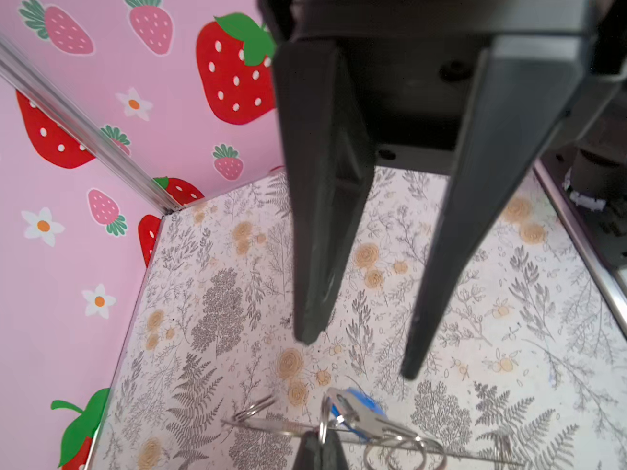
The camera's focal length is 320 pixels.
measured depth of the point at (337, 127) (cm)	9.4
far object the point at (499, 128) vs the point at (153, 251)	point at (153, 251)
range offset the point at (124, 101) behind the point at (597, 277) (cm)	30.3
